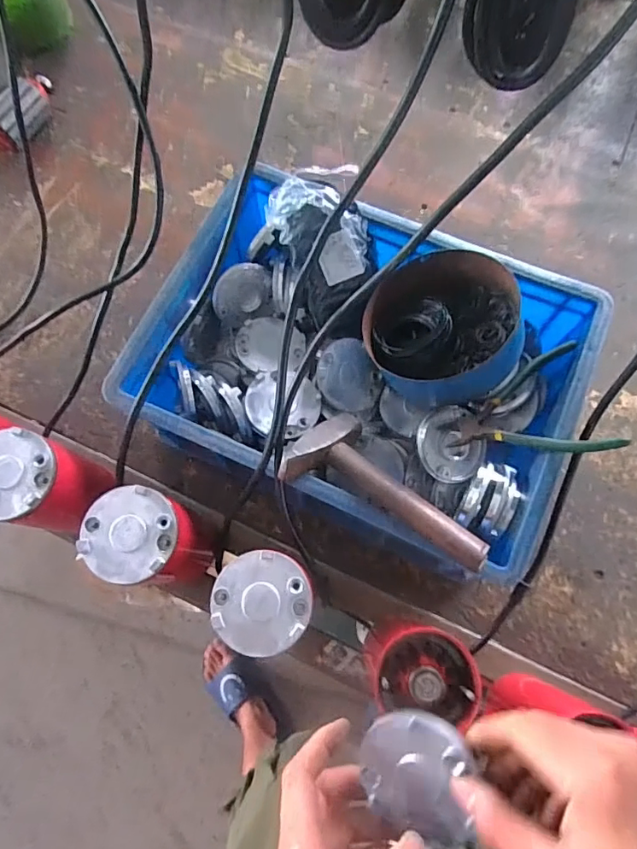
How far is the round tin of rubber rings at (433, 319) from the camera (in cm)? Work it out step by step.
Edge pixels: (361, 328), (525, 329)
Real span ≈ 16.2 cm
Span in pixels = √((525 − 361)² + (329 − 328)²) = 164 px
Focal length ≈ 510 px
Depth = focal length × real span ÷ span in pixels = 510 × 16.2 ÷ 164 = 50.4 cm
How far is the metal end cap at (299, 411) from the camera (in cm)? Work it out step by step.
Edge pixels: (243, 404), (321, 404)
Real span ≈ 7.7 cm
Span in pixels = 321 − 243 = 78 px
Depth = focal length × real span ÷ span in pixels = 510 × 7.7 ÷ 78 = 50.3 cm
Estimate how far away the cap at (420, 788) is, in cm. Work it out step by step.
Edge pixels: (430, 714), (430, 848)
Real span ≈ 8.1 cm
Span in pixels = 848 − 714 = 134 px
Depth = focal length × real span ÷ span in pixels = 510 × 8.1 ÷ 134 = 30.8 cm
